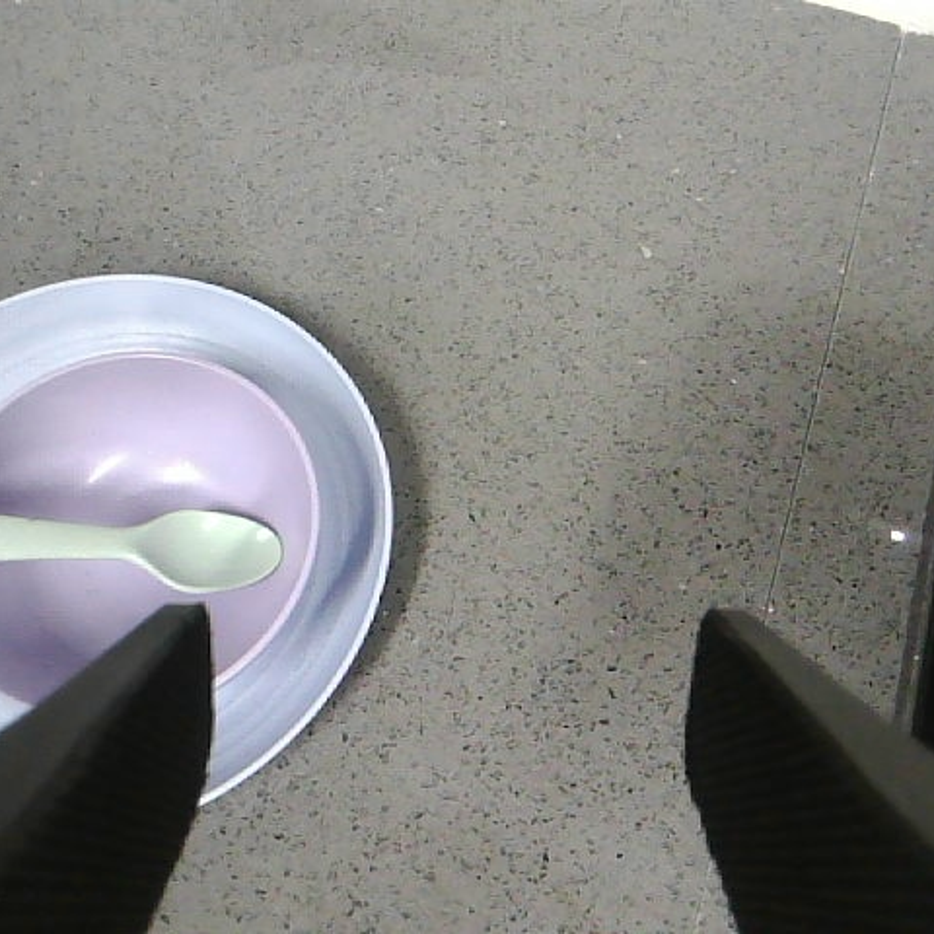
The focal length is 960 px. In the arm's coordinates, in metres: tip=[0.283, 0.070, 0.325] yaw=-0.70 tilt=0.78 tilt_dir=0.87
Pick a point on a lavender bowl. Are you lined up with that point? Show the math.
Lavender bowl: at (16, 413)
Going straight down, the gripper lands at: (434, 789)
Offset right in the image ≈ -0.159 m
Offset up in the image ≈ 0.128 m
Image right, in the arm's axes = (cos(yaw), sin(yaw)) = (cos(-0.70), sin(-0.70)) = (0.765, -0.644)
Image up, in the arm's axes = (-sin(yaw), cos(yaw)) = (0.644, 0.765)
Move = offset right × image right + offset up × image up = -0.159 × (0.765, -0.644) + 0.128 × (0.644, 0.765) = (-0.039, 0.200) m
Target = tip + move = (0.283, 0.070) + (-0.039, 0.200) = (0.244, 0.270) m
Distance to move = √((-0.039)² + 0.200²) = 0.204 m
Lined up (within 0.02 m)? 0.204 ≥ 0.02, so no
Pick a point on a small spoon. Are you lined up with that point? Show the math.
Small spoon: at (201, 553)
Going straight down, the gripper lands at: (434, 789)
Offset right in the image ≈ -0.090 m
Offset up in the image ≈ 0.082 m
Image right, in the arm's axes = (cos(yaw), sin(yaw)) = (cos(-0.70), sin(-0.70)) = (0.765, -0.644)
Image up, in the arm's axes = (-sin(yaw), cos(yaw)) = (0.644, 0.765)
Move = offset right × image right + offset up × image up = -0.090 × (0.765, -0.644) + 0.082 × (0.644, 0.765) = (-0.016, 0.121) m
Target = tip + move = (0.283, 0.070) + (-0.016, 0.121) = (0.267, 0.191) m
Distance to move = √((-0.016)² + 0.121²) = 0.122 m
Lined up (within 0.02 m)? 0.122 ≥ 0.02, so no
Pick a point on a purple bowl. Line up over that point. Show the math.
Purple bowl: at (123, 438)
Going straight down, the gripper lands at: (434, 789)
Offset right in the image ≈ -0.127 m
Offset up in the image ≈ 0.130 m
Image right, in the arm's axes = (cos(yaw), sin(yaw)) = (cos(-0.70), sin(-0.70)) = (0.765, -0.644)
Image up, in the arm's axes = (-sin(yaw), cos(yaw)) = (0.644, 0.765)
Move = offset right × image right + offset up × image up = -0.127 × (0.765, -0.644) + 0.130 × (0.644, 0.765) = (-0.013, 0.181) m
Target = tip + move = (0.283, 0.070) + (-0.013, 0.181) = (0.270, 0.251) m
Distance to move = √((-0.013)² + 0.181²) = 0.181 m
Lined up before moving (within 0.02 m)? 0.181 ≥ 0.02, so no
